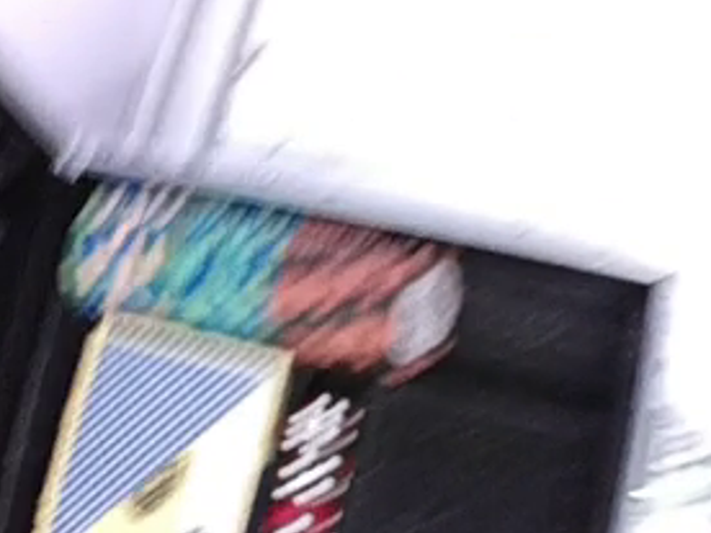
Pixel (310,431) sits 0.272 metres from the camera.
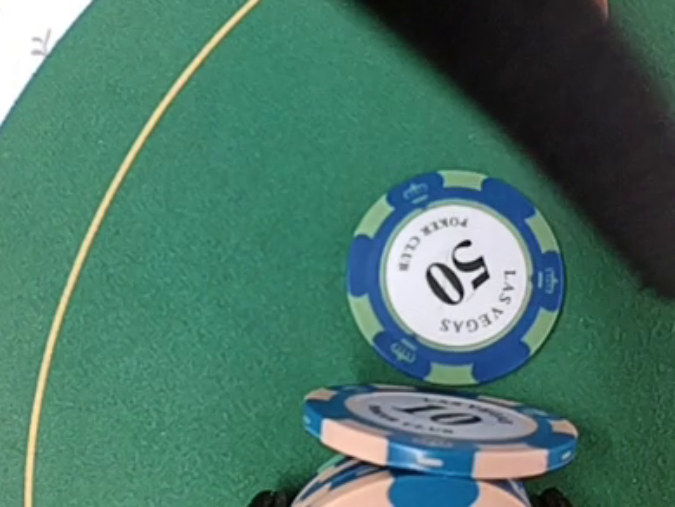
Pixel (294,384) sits 0.105 metres from the camera.
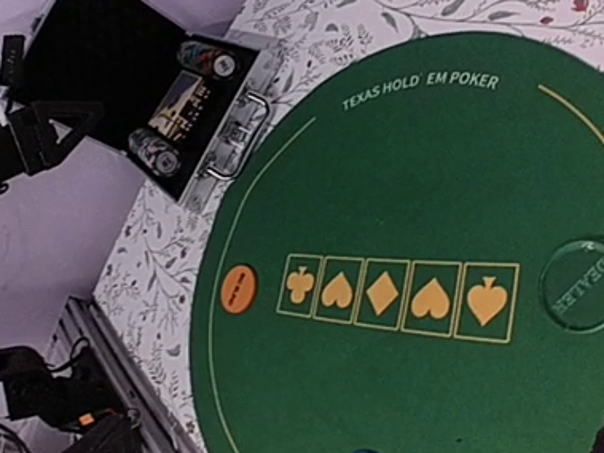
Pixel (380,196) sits 0.458 metres from the camera.
